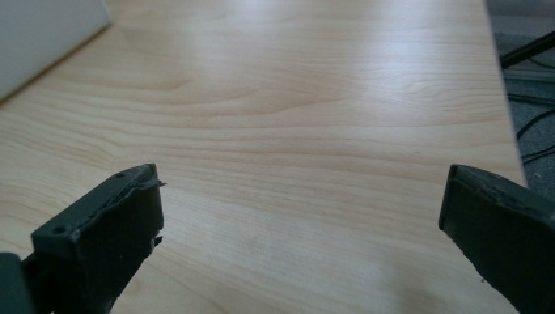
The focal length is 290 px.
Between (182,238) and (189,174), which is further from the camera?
(189,174)

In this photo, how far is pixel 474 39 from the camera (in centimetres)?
19.8

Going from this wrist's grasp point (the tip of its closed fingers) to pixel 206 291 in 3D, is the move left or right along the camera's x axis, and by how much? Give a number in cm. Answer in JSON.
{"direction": "left", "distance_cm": 3.7}

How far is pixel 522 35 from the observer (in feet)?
3.796

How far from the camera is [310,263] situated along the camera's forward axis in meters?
0.115

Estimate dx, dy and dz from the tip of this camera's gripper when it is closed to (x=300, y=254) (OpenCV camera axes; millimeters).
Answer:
(1, 34, 6)

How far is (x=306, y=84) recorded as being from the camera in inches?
7.36

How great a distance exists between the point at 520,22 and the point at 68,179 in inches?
65.91

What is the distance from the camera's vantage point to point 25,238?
13.5 cm

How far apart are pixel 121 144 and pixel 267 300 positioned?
0.127 m

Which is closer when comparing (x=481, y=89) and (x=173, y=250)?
(x=173, y=250)

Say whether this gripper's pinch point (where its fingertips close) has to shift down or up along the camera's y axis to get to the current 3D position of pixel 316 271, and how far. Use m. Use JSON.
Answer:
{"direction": "down", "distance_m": 0.039}

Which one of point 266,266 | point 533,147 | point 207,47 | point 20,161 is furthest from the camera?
point 533,147

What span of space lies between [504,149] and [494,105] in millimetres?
33

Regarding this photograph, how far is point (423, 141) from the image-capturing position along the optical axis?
147 mm

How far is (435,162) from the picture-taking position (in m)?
0.139

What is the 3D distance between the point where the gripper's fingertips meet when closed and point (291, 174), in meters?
0.031

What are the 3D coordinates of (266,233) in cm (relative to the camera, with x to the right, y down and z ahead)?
(-0.5, 3.4, 12.6)

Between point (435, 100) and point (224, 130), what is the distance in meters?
0.125

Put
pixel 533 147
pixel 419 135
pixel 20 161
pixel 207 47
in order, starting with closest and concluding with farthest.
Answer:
pixel 419 135 < pixel 20 161 < pixel 207 47 < pixel 533 147

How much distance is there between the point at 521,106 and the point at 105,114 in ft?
3.928

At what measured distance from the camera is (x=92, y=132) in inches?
7.15

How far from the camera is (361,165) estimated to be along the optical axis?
0.468 ft

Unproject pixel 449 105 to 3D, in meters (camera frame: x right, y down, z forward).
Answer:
(0.098, -0.029, 0.161)

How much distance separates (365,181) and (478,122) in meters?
0.073

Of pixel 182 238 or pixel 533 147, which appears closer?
pixel 182 238

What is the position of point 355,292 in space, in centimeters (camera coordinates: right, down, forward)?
(3.0, 5.1, 10.7)
